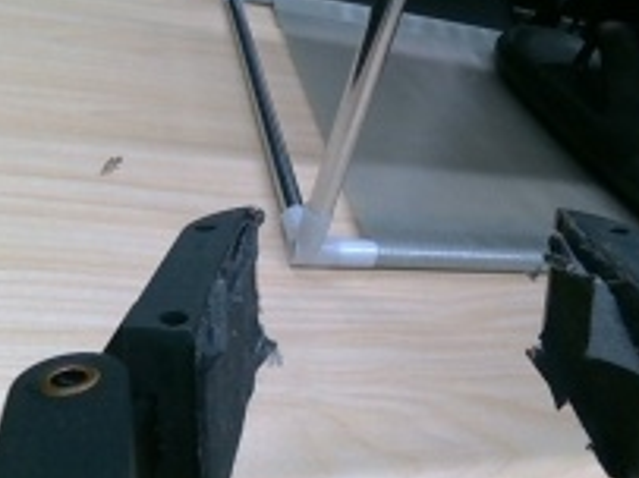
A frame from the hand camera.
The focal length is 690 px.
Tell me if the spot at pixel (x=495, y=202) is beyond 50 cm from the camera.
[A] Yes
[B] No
[B]
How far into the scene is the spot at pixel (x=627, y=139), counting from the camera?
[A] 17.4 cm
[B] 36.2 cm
[B]
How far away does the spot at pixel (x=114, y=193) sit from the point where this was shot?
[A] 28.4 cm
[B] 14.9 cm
[A]
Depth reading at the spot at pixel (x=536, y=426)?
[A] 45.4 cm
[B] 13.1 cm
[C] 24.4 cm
[C]
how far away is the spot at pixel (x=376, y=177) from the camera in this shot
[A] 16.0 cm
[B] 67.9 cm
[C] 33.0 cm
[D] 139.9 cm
[C]
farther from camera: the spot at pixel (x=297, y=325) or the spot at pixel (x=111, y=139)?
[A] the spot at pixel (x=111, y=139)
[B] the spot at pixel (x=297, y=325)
[A]
